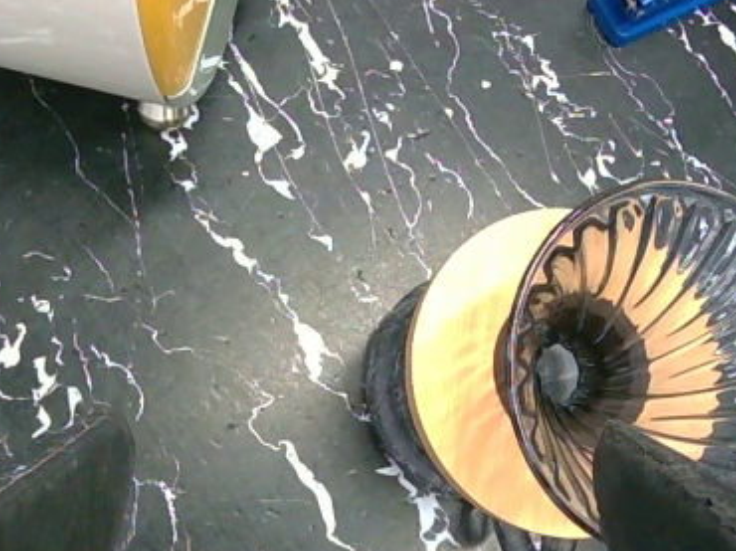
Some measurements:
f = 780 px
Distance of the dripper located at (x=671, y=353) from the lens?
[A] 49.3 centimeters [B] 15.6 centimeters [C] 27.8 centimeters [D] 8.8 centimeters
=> [C] 27.8 centimeters
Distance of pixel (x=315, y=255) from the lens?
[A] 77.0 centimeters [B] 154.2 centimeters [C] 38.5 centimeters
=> [C] 38.5 centimeters
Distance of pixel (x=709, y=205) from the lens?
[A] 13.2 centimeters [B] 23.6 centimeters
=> [B] 23.6 centimeters
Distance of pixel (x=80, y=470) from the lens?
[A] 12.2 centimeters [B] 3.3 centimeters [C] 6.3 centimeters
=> [A] 12.2 centimeters
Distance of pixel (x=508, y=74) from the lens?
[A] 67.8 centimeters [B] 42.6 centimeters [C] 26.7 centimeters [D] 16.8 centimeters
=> [B] 42.6 centimeters
